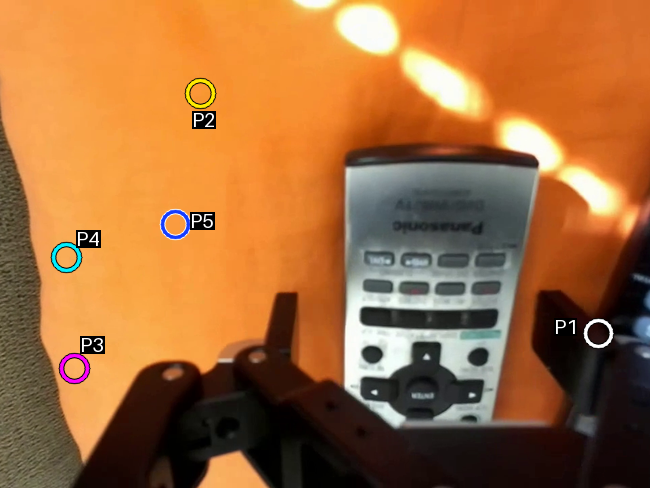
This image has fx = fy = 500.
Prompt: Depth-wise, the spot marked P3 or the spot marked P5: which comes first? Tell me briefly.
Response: The nearer one is the spot marked P5.

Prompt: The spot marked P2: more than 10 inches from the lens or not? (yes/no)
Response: no

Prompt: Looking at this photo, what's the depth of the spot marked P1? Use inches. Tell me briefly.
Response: Looks like 5.1 inches.

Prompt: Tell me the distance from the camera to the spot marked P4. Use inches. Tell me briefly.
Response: Around 7.0 inches.

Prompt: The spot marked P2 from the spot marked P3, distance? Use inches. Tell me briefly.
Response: 4.8 inches

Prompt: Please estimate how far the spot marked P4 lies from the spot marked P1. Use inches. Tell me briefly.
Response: About 6.7 inches.

